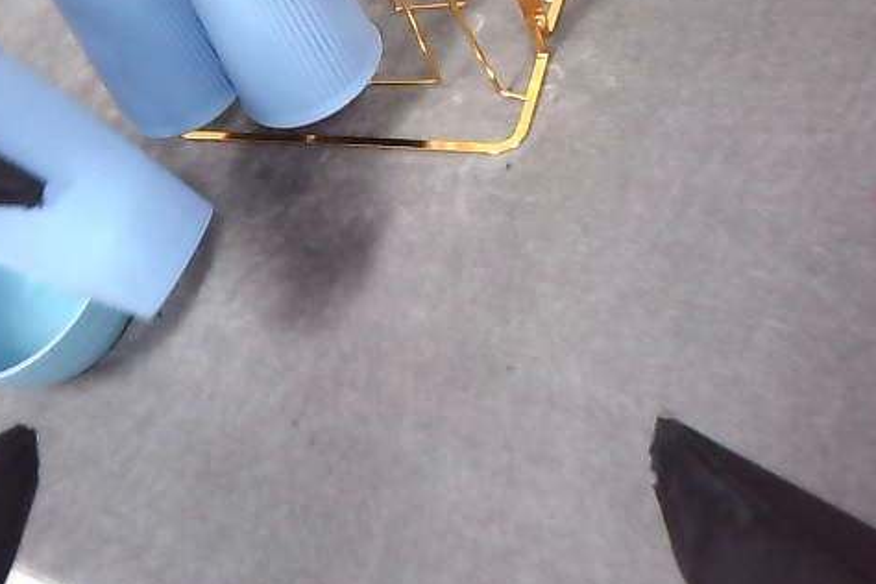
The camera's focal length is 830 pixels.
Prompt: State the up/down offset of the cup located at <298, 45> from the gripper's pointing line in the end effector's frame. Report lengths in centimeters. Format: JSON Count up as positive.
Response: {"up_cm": 2.0}

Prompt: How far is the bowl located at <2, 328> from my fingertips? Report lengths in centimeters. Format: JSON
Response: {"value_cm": 40.5}

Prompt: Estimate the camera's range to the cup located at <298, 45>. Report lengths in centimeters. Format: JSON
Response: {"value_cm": 39.4}

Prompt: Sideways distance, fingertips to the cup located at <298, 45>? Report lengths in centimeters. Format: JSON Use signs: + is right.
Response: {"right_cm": -2.2}

